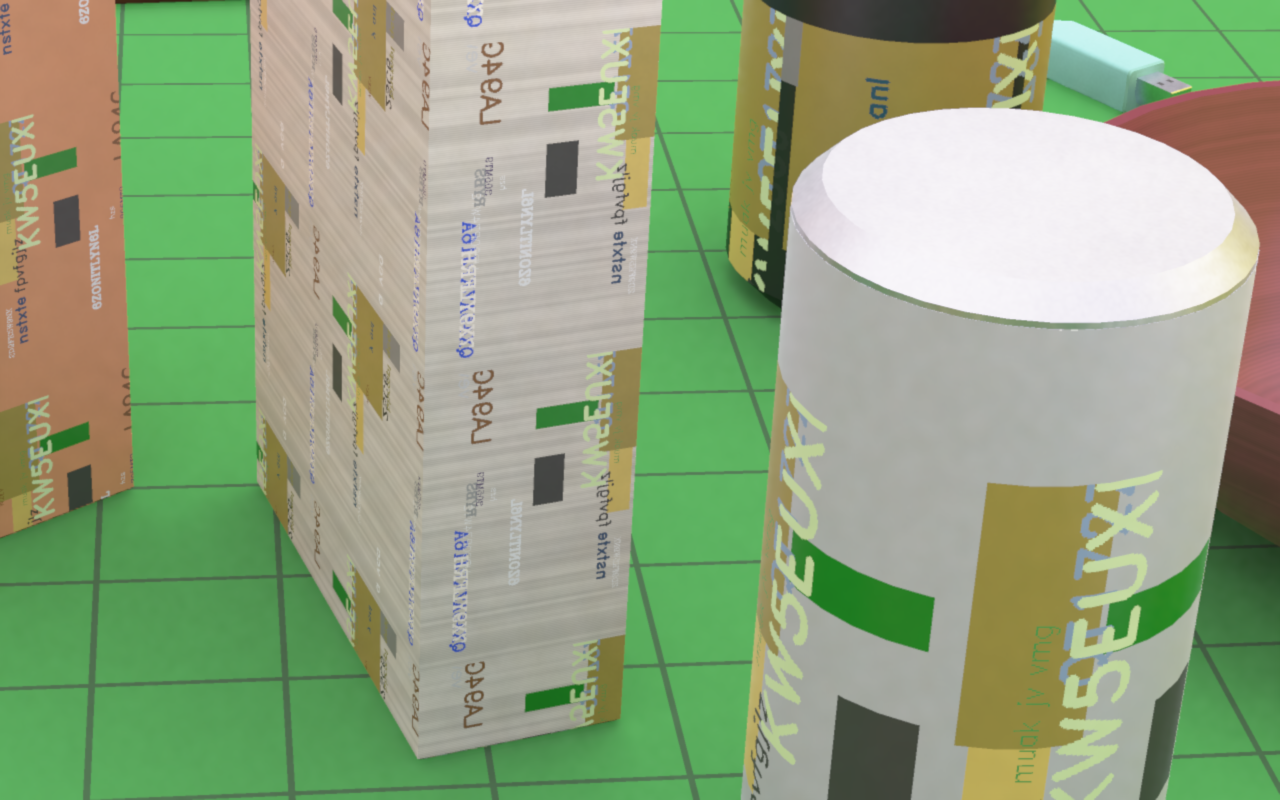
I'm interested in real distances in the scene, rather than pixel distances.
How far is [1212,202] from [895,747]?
3.54 inches

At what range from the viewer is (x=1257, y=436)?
1.652ft

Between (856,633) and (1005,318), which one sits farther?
(856,633)

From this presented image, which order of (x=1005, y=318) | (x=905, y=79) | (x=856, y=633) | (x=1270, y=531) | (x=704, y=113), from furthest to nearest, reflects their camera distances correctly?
(x=704, y=113), (x=905, y=79), (x=1270, y=531), (x=856, y=633), (x=1005, y=318)

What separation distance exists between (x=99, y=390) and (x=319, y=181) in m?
0.08

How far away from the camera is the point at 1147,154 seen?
422 mm

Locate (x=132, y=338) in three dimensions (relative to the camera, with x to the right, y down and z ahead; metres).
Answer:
(-0.108, -0.013, 0.615)

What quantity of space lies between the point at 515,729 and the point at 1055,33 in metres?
0.34

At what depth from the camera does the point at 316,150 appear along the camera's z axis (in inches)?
19.30

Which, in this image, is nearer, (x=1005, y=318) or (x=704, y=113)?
(x=1005, y=318)

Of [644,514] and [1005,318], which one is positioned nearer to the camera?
[1005,318]

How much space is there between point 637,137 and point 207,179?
0.854ft

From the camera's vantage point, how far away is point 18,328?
52.5cm

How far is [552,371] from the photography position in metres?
0.46

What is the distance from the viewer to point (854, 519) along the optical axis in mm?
407

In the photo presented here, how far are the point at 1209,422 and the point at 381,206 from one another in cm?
13.7

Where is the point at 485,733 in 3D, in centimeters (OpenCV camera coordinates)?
(-2.6, 5.6, 49.0)

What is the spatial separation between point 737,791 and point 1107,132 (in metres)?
0.13

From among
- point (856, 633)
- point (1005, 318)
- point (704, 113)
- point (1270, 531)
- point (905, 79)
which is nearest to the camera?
point (1005, 318)

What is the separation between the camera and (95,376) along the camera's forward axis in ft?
1.78

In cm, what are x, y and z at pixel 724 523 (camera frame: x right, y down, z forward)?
(1.6, 2.4, 56.1)

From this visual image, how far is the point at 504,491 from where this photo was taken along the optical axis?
1.536 feet

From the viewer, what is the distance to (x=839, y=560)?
412 mm
